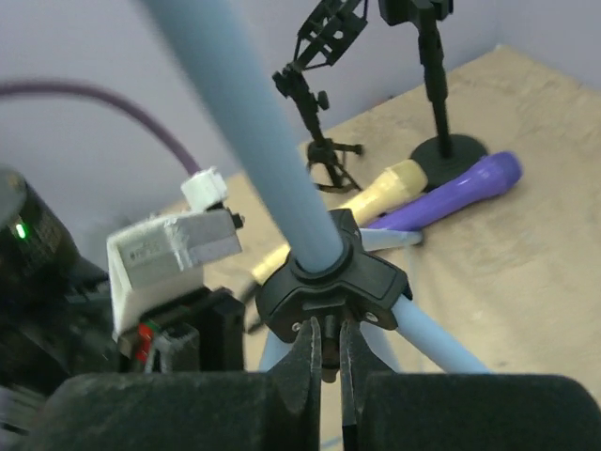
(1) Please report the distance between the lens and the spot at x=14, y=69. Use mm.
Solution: 563 millimeters.
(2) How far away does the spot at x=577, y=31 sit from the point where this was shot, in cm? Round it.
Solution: 52 centimeters.
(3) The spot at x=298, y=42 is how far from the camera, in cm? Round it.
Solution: 38 centimeters.
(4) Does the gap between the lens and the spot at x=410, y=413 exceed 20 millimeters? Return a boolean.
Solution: True
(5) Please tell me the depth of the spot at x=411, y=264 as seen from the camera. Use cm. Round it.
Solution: 46 centimeters.
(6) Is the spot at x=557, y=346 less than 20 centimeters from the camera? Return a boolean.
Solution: False
